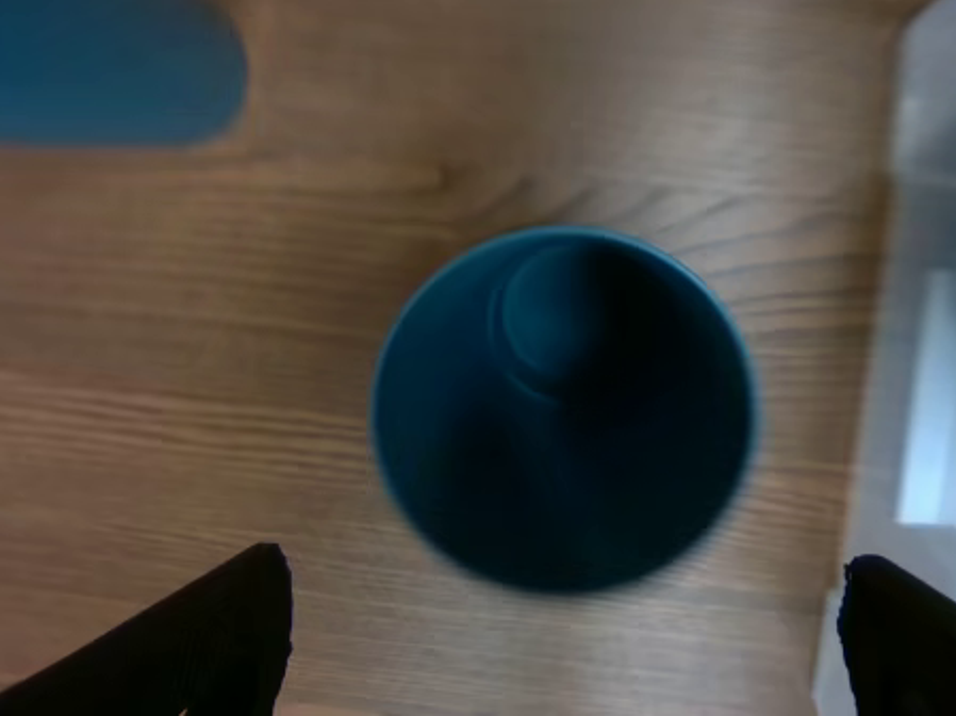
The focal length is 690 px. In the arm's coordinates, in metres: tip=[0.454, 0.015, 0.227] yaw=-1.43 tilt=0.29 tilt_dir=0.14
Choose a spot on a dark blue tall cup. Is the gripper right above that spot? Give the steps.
Dark blue tall cup: at (563, 388)
Where the gripper would land: (572, 335)
Gap right in the picture: about -0.003 m
Gap up in the picture: about -0.024 m
Picture right, in the arm's axes = (cos(yaw), sin(yaw)) = (cos(-1.43), sin(-1.43)) = (0.140, -0.990)
Picture up, in the arm's axes = (-sin(yaw), cos(yaw)) = (0.990, 0.140)
Move = gap right * picture right + gap up * picture up = -0.003 * (0.140, -0.990) + (-0.024) * (0.990, 0.140) = (-0.024, 0.000) m
Goal = tip + move = (0.454, 0.015) + (-0.024, 0.000) = (0.430, 0.015) m
Length of the move = sqrt((-0.024)^2 + 0.000^2) = 0.024 m
Lined up (within 0.02 m)? 0.024 >= 0.02, so no
